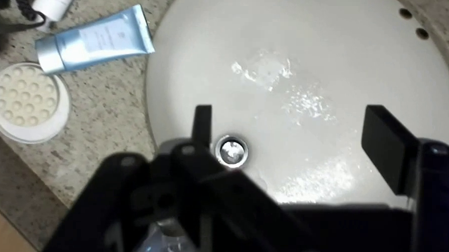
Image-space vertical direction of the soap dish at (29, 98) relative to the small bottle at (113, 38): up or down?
down

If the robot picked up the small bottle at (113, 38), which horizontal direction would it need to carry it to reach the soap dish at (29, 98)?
left

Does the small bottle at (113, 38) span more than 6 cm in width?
no

